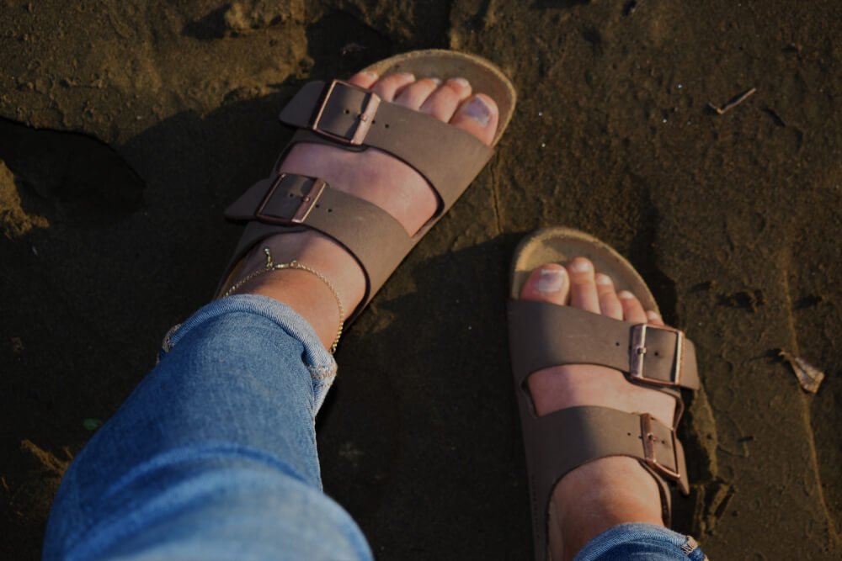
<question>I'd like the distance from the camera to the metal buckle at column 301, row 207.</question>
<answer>68.5 cm</answer>
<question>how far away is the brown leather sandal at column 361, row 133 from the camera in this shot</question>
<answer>70.7 cm</answer>
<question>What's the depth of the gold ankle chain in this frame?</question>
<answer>66.2 cm</answer>
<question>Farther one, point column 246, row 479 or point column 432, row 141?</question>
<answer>point column 432, row 141</answer>
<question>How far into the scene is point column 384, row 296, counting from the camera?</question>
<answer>71.2 cm</answer>
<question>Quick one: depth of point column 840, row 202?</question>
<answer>70.4 cm</answer>
